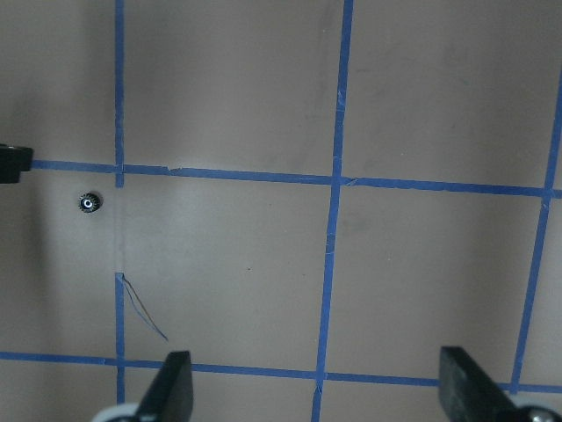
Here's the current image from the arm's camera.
Estimate, in the real 3D scene, the distance from point <65, 229> to point <415, 265>. Use m. Digits only. 0.410
the depth at point <66, 305>, in m? Digits only. 0.492
distance from camera to point <424, 213>, in m? Digits only. 0.465
